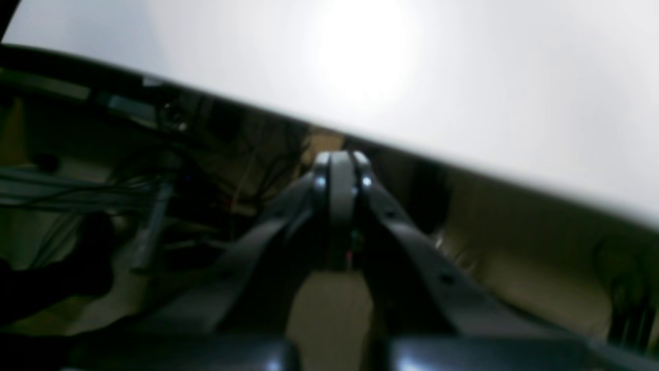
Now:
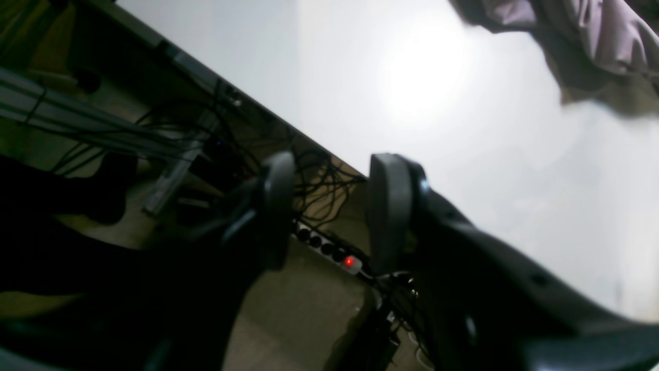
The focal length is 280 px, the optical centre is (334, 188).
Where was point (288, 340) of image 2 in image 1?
[315, 354]
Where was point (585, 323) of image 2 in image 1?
on the gripper
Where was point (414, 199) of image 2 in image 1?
on the gripper
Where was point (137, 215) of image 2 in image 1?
[127, 276]
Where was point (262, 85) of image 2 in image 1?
[124, 45]
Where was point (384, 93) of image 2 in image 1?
[246, 13]
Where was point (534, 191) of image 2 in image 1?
[427, 56]
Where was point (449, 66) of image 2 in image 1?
out of view
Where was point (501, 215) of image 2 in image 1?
[400, 90]
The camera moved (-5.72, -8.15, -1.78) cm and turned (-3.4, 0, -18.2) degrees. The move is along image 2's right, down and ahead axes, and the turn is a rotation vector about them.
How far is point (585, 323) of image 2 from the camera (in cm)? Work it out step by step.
Match in image 1: it moves with the camera, so can't triangulate
Estimated depth ≈ 4.5 cm
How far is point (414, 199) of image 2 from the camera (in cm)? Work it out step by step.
Match in image 1: it moves with the camera, so can't triangulate
Estimated depth ≈ 8.8 cm
